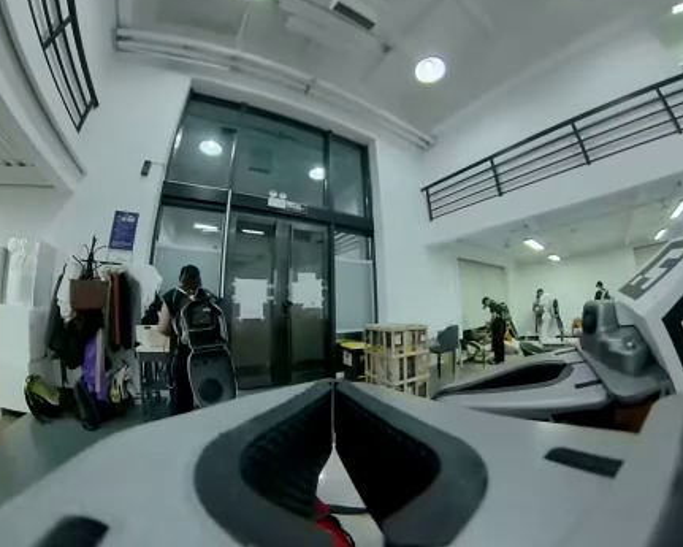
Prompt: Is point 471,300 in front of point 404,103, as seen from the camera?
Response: no

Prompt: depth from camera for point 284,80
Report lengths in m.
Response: approximately 3.19 m

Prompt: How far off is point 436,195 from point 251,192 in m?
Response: approximately 3.64 m

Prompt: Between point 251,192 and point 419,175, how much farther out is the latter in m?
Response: approximately 1.66 m

